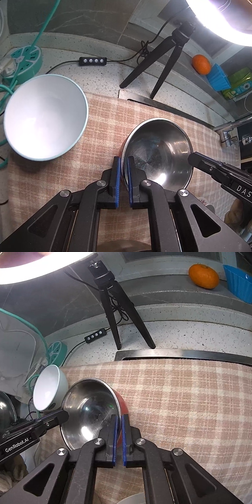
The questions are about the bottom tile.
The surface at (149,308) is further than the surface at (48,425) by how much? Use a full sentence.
Compared with the surface at (48,425), the surface at (149,308) is farther from the lens by 12.9 centimeters.
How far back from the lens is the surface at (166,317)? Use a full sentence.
The range from the camera to the surface at (166,317) is 26.9 centimeters.
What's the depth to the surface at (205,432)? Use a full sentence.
The camera sees the surface at (205,432) at a depth of 13.8 centimeters.
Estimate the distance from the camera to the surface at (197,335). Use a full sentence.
In this image, the depth of the surface at (197,335) is roughly 23.4 centimeters.
